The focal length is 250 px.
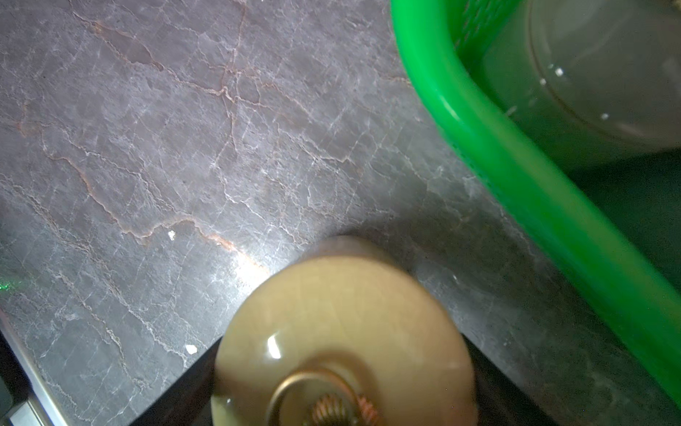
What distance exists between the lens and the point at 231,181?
0.599 feet

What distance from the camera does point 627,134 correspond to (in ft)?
0.28

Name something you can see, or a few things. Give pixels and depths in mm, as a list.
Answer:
- basket [522, 177]: 72 mm

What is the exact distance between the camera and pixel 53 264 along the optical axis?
0.637 ft

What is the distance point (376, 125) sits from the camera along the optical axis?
0.17m

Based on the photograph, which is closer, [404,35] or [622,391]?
[404,35]

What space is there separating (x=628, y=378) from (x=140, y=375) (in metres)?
0.33

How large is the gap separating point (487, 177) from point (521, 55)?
4.5 cm

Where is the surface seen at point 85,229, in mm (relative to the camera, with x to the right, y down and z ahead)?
(-203, 12, 193)

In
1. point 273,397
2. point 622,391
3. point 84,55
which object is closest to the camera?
point 273,397

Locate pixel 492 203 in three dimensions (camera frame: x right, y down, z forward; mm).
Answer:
(101, -6, 164)

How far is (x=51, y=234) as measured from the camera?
0.20m

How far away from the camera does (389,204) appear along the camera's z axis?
0.561ft

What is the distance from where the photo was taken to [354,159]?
6.87 inches

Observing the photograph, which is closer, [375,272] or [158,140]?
[375,272]

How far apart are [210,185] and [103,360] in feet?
0.49

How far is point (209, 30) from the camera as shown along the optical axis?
0.19 meters

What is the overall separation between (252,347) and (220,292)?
0.12 meters
